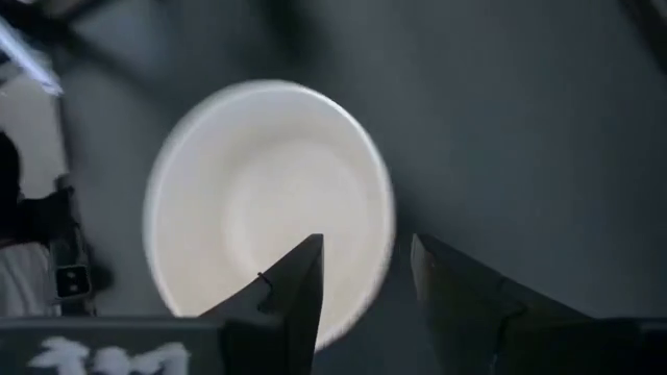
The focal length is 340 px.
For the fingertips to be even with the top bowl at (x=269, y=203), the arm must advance 18 cm.
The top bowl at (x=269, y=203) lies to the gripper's left.
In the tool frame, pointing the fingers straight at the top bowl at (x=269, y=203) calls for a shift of 7 cm to the left and 6 cm down.
